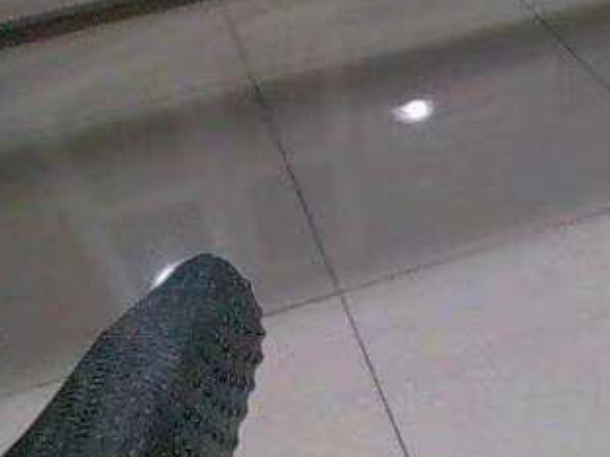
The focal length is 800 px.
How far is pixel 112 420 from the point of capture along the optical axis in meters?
0.069

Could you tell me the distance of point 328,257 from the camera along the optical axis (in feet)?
3.612

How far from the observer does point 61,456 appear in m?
0.065

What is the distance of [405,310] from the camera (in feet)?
3.354

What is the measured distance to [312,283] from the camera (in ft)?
3.527

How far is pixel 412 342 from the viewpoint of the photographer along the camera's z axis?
3.240ft

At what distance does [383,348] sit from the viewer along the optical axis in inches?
38.97
